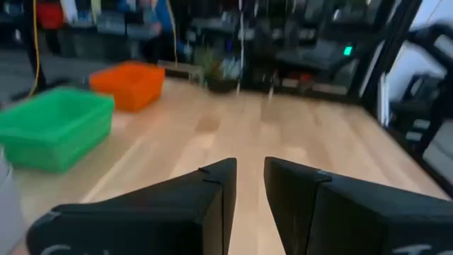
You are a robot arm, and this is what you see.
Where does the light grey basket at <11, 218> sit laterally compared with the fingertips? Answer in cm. left: 23.5 cm
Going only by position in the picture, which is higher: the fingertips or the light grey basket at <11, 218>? the fingertips
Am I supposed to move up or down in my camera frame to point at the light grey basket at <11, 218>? down
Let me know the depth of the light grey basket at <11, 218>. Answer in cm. 23.5 cm
